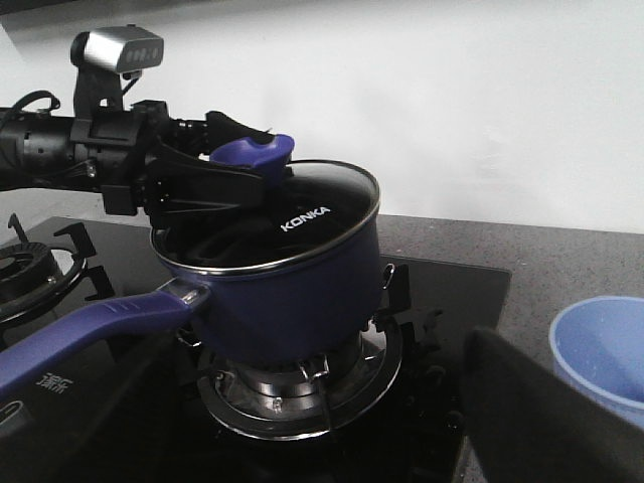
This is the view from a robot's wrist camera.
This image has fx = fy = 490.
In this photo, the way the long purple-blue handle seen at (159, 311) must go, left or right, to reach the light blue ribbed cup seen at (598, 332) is right.
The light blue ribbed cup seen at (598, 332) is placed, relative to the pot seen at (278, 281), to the right in this shot.
